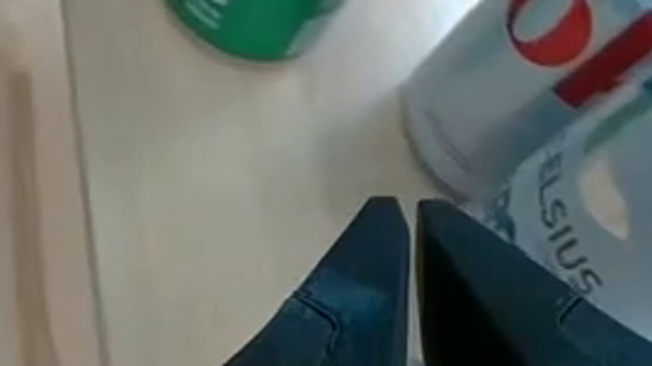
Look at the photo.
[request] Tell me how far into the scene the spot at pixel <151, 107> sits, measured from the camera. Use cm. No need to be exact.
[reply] 25 cm
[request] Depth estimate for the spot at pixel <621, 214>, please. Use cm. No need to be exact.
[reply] 15 cm
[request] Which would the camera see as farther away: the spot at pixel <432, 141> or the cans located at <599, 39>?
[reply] The spot at pixel <432, 141>
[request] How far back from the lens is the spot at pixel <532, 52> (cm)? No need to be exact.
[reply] 22 cm
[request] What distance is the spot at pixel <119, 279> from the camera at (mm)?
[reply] 226 mm
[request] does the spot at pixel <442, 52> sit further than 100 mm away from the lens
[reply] Yes
